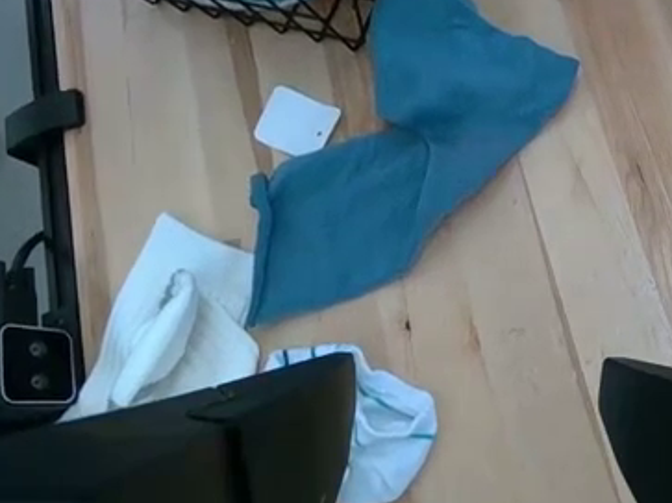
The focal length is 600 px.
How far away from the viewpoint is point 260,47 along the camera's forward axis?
0.383 meters

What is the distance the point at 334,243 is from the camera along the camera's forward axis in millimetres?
324

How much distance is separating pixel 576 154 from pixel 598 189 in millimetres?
22

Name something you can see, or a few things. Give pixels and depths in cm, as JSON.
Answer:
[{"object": "blue-grey cloth", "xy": [413, 165], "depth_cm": 31.7}]

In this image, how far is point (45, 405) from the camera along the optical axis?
34.1 centimetres

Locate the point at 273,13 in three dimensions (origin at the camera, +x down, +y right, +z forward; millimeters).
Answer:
(-145, -37, 383)

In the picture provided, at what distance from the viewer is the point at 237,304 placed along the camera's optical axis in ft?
1.109

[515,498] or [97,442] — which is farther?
[515,498]

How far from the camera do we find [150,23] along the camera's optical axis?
1.383 ft

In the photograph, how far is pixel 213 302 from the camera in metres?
0.338

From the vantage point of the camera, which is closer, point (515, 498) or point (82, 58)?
point (515, 498)

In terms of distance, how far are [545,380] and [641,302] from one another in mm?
58

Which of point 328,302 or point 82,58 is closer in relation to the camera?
point 328,302

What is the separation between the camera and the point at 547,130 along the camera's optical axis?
0.301 metres

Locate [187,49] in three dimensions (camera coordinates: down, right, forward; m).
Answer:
(-0.128, -0.092, 0.404)

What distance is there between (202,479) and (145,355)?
0.847 ft

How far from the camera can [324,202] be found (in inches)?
12.98
